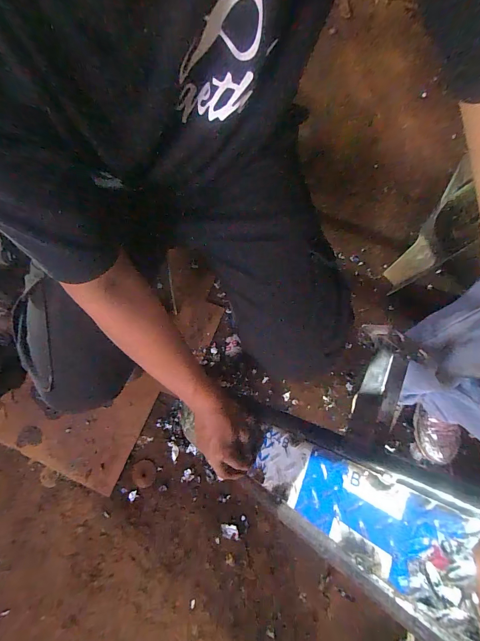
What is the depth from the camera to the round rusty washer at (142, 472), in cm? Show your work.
Edges: (144, 459), (144, 488)
Actual size across the line of sight ≈ 8.0 cm
Size in pixels = 488 - 459 = 29 px
Focal length ≈ 310 px
Distance = focal length · actual size / size in pixels = 310 · 8.0 / 29 = 85.5 cm
